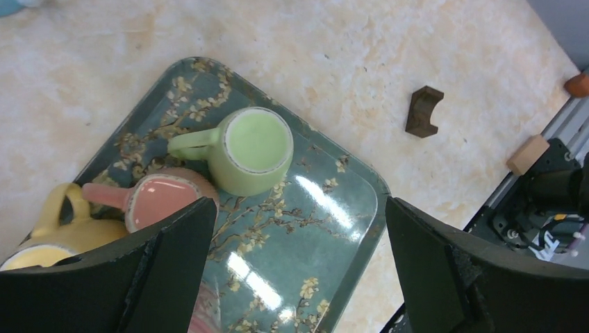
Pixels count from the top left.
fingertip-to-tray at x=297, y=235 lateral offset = 2 millimeters to the left.
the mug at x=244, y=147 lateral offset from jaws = 44 millimeters to the left.
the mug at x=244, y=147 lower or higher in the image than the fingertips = Higher.
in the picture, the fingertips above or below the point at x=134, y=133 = Below.
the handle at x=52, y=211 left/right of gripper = Left.
